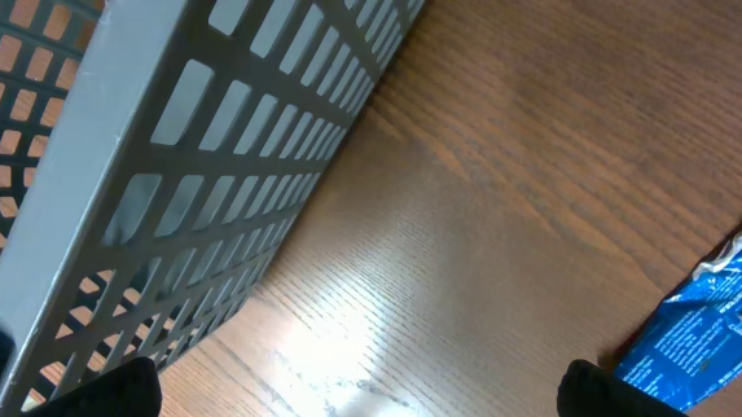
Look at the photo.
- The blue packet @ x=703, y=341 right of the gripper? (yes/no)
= yes
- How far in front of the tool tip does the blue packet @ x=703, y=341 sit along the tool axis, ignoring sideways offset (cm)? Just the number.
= 14
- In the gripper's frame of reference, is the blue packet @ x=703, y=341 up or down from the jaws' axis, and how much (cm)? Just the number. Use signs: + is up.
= -11
